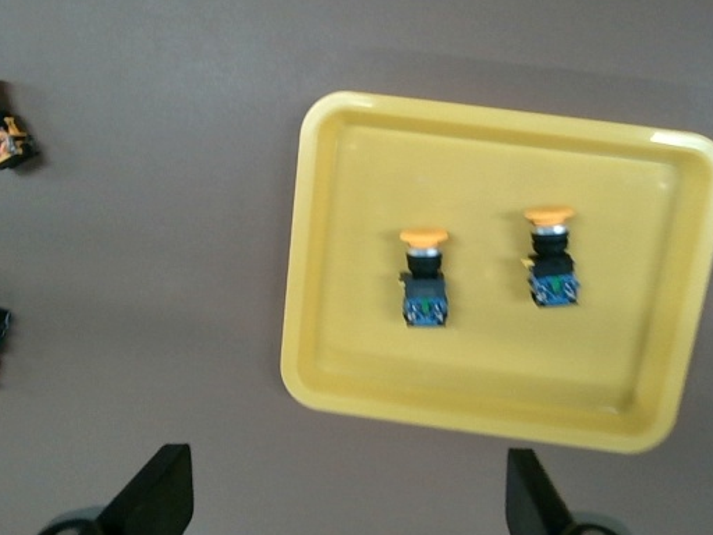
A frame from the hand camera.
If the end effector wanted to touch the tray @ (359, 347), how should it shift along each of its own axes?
Left 1.4 cm / down 5.1 cm / forward 31.6 cm

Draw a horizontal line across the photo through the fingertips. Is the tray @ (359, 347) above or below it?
Above

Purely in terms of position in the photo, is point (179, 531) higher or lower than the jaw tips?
Lower

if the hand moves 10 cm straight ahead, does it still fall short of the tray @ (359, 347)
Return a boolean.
True

